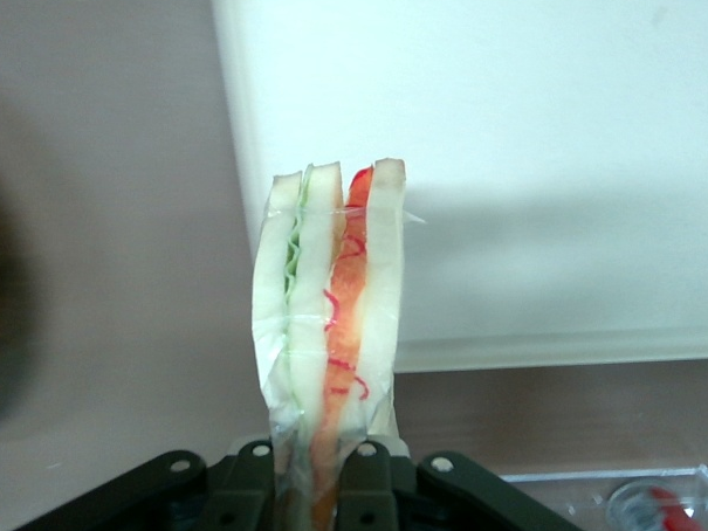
Pixel column 383, row 111 is how far from the camera?
[a] 273 mm
[b] 176 mm
[a]
Out of pixel column 284, row 47 and pixel column 362, row 274, which is closer in?
[a] pixel column 284, row 47
[b] pixel column 362, row 274
[b]
What depth would a depth sensor at the camera report for pixel column 696, row 275?
[a] 142 mm
[b] 287 mm
[b]
I'd like the distance from the camera to pixel column 641, row 38.
[a] 251 mm
[b] 561 mm
[c] 375 mm
[a]
How much distance separates the camera from pixel column 620, row 149?
[a] 146 mm
[b] 269 mm
[c] 494 mm
[b]
Work out how far pixel column 667, row 36 is from the camera's viewpoint.
[a] 401 mm
[b] 250 mm
[b]
Distance of pixel column 383, row 111 relative to pixel column 667, row 36?
[a] 288 mm
[b] 163 mm
[b]
Distance from pixel column 696, row 275 to pixel column 620, row 149?
[a] 264 mm
[b] 162 mm
[c] 100 mm
[d] 61 mm
[c]
